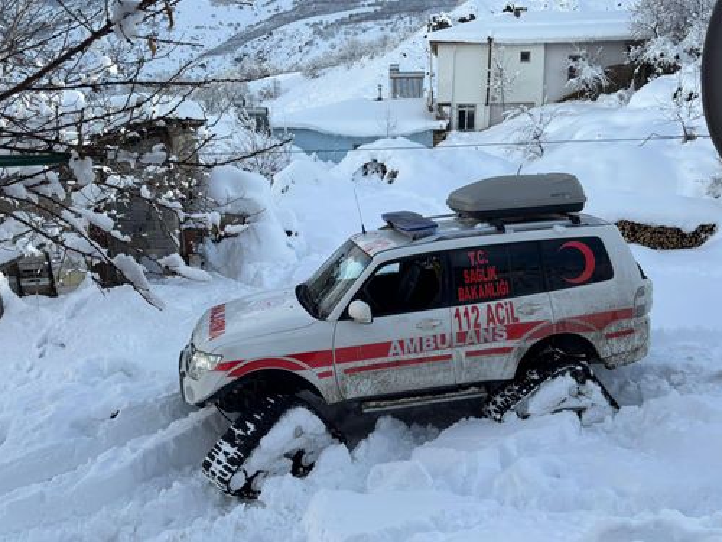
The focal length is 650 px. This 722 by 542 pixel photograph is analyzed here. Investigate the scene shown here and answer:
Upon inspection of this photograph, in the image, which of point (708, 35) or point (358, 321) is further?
point (358, 321)

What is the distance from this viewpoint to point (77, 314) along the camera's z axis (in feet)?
31.7

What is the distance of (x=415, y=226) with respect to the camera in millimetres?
6377

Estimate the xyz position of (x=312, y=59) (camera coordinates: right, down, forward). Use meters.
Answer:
(-5.78, -25.21, 77.97)

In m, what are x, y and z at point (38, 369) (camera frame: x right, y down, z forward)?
(-3.91, 1.19, 7.92)

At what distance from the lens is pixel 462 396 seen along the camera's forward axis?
6.26 m

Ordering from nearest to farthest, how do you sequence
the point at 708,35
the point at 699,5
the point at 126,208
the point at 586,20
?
the point at 708,35
the point at 126,208
the point at 699,5
the point at 586,20

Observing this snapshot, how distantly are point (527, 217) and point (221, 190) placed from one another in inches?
322

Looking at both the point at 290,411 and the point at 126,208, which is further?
the point at 126,208

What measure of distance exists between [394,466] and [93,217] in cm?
310

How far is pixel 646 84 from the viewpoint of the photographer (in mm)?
31345

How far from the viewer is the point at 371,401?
614 centimetres

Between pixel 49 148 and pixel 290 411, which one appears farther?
pixel 290 411

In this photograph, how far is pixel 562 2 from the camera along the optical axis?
53.0m

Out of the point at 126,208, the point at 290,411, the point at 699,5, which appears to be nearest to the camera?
the point at 290,411

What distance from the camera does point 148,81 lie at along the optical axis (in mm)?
3611

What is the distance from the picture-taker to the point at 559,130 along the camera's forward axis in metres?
26.7

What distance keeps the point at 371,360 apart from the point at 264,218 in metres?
8.17

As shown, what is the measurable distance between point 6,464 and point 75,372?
172 cm

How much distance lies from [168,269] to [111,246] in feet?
29.4

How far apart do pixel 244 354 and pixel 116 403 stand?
196 cm

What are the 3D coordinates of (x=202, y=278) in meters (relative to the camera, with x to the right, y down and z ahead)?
(-0.88, 0.04, 3.61)

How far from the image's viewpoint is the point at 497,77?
37.6 m
